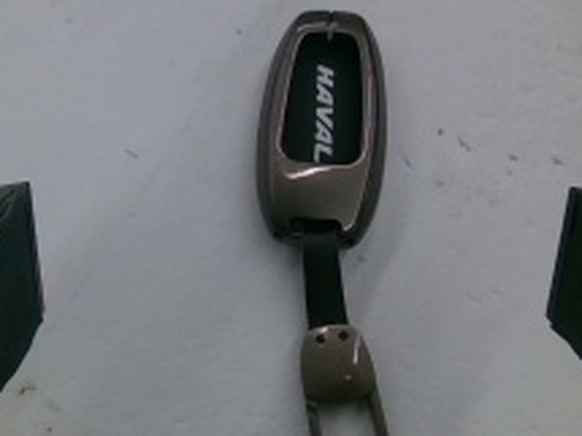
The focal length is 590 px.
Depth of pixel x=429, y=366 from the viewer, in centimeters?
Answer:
About 17.9 centimeters
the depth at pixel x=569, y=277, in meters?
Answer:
About 0.102 meters
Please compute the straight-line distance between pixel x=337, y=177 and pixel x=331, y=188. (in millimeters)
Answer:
About 4 millimeters
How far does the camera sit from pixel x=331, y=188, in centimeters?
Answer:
About 18.0 centimeters
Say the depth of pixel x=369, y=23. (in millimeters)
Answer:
About 226 millimeters
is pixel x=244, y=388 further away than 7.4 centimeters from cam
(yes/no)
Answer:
Yes
